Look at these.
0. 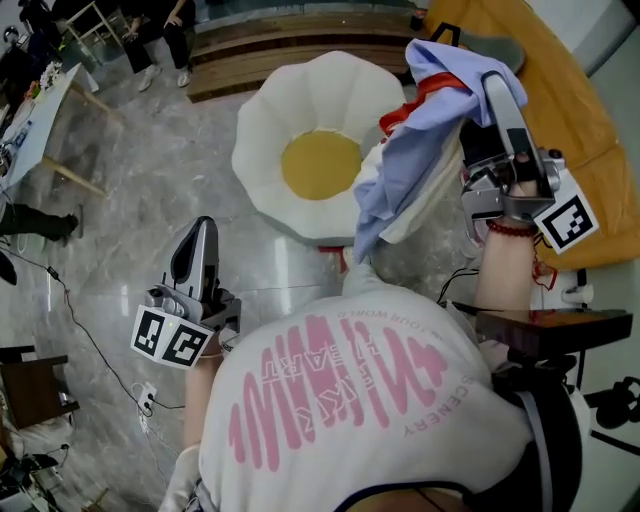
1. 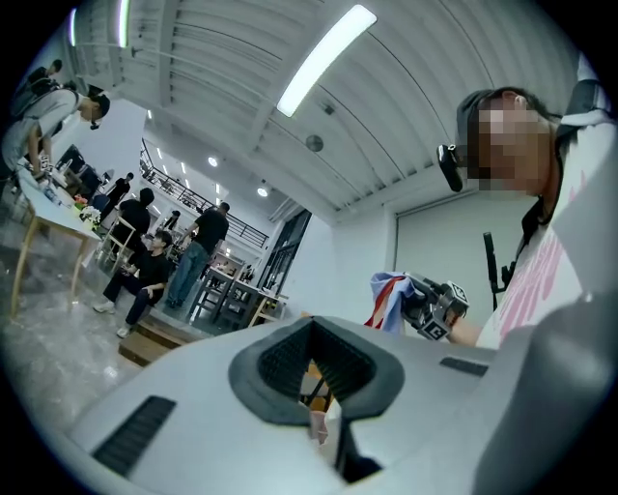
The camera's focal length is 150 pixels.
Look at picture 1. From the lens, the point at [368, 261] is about 1.69m away.
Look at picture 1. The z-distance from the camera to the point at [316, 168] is 2.01m.
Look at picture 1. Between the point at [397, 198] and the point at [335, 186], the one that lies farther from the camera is the point at [335, 186].
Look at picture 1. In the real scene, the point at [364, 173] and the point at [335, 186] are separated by 0.51m, point to point.
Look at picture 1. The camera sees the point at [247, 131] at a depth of 1.67m.
